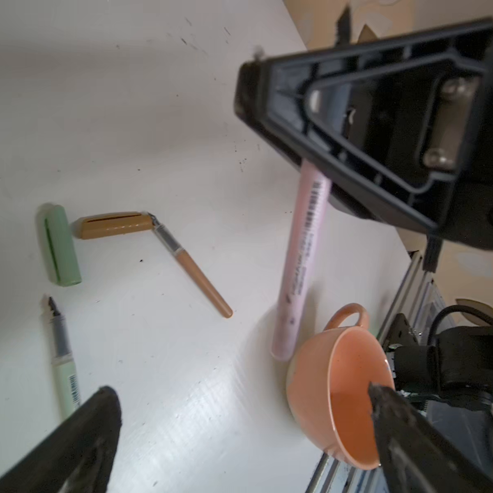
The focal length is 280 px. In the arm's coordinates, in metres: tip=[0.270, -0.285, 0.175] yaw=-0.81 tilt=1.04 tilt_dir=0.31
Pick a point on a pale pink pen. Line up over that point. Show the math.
Pale pink pen: at (315, 185)
Where the gripper would land: (119, 391)
Offset right in the image ≈ 0.004 m
Offset up in the image ≈ 0.065 m
Image right, in the arm's axes = (cos(yaw), sin(yaw)) = (cos(-0.81), sin(-0.81)) = (0.689, -0.724)
Image up, in the arm's axes = (-sin(yaw), cos(yaw)) = (0.724, 0.689)
Move = offset right × image right + offset up × image up = 0.004 × (0.689, -0.724) + 0.065 × (0.724, 0.689) = (0.050, 0.042) m
Target = tip + move = (0.270, -0.285) + (0.050, 0.042) = (0.320, -0.243) m
Distance to move = √(0.050² + 0.042²) = 0.065 m
Already lined up (within 0.02 m)? 0.065 ≥ 0.02, so no
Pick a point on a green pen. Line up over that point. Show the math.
Green pen: at (63, 363)
Where the gripper would land: (119, 391)
Offset right in the image ≈ -0.041 m
Offset up in the image ≈ 0.017 m
Image right, in the arm's axes = (cos(yaw), sin(yaw)) = (cos(-0.81), sin(-0.81)) = (0.689, -0.724)
Image up, in the arm's axes = (-sin(yaw), cos(yaw)) = (0.724, 0.689)
Move = offset right × image right + offset up × image up = -0.041 × (0.689, -0.724) + 0.017 × (0.724, 0.689) = (-0.016, 0.041) m
Target = tip + move = (0.270, -0.285) + (-0.016, 0.041) = (0.254, -0.244) m
Distance to move = √((-0.016)² + 0.041²) = 0.044 m
Already lined up (within 0.02 m)? 0.044 ≥ 0.02, so no
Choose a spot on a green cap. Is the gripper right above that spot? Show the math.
Green cap: at (57, 228)
Where the gripper would land: (119, 391)
Offset right in the image ≈ -0.066 m
Offset up in the image ≈ 0.106 m
Image right, in the arm's axes = (cos(yaw), sin(yaw)) = (cos(-0.81), sin(-0.81)) = (0.689, -0.724)
Image up, in the arm's axes = (-sin(yaw), cos(yaw)) = (0.724, 0.689)
Move = offset right × image right + offset up × image up = -0.066 × (0.689, -0.724) + 0.106 × (0.724, 0.689) = (0.031, 0.121) m
Target = tip + move = (0.270, -0.285) + (0.031, 0.121) = (0.301, -0.164) m
Distance to move = √(0.031² + 0.121²) = 0.125 m
Lined up (within 0.02 m)? 0.125 ≥ 0.02, so no
